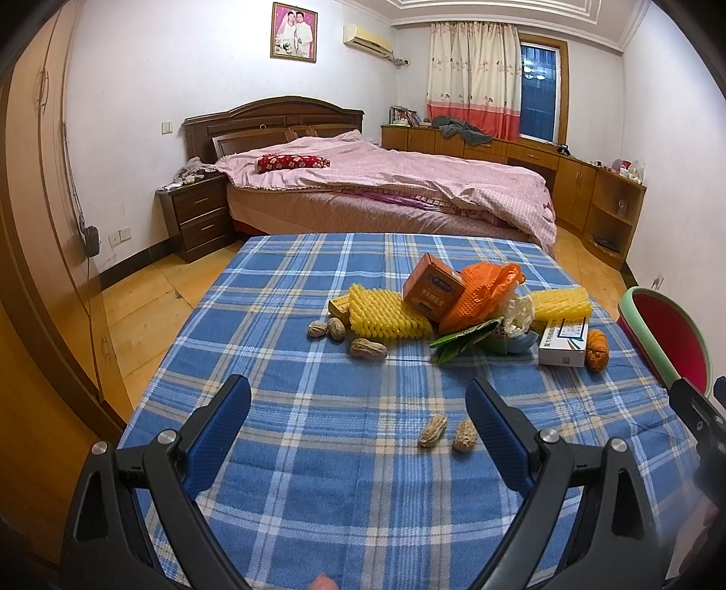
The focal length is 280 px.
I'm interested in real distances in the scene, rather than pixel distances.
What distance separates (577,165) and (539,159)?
1.547 feet

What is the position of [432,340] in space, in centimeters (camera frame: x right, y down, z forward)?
(7.1, 3.9, 26.5)

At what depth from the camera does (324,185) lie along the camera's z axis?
122.1 cm

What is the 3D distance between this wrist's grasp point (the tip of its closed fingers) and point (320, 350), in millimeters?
129

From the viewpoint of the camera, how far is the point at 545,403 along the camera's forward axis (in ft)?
0.627

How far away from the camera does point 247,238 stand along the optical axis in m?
1.788

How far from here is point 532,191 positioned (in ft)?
3.847

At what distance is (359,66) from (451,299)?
3567 mm

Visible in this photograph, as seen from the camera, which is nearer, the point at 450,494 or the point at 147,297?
the point at 450,494

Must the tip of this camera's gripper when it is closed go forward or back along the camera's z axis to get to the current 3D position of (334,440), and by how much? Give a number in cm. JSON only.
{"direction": "forward", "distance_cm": 4.8}

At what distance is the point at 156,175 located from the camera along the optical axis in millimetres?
1437

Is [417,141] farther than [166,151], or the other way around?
[417,141]

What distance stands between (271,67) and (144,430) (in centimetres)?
272.7

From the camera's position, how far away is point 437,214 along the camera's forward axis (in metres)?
0.951

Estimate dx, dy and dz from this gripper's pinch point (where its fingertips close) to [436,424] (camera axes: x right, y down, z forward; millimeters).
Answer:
(54, 52, 46)

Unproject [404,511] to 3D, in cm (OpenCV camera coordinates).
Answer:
(2.8, 12.9, 13.3)

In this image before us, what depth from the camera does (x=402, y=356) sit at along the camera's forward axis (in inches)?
9.76

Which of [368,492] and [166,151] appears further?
[166,151]

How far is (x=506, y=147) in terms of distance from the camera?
8.136 ft

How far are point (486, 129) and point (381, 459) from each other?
3.677m

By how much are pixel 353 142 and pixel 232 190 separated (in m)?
1.417

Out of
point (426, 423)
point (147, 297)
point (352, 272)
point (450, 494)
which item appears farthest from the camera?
point (147, 297)

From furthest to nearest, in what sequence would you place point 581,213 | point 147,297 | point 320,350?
point 581,213
point 147,297
point 320,350

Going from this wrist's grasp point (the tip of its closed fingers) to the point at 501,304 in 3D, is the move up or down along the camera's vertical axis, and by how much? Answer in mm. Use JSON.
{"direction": "up", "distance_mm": 31}

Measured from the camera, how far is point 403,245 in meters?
0.447

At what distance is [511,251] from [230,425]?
0.496 meters

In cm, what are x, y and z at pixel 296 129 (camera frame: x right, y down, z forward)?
(-58.2, -157.2, 218.1)
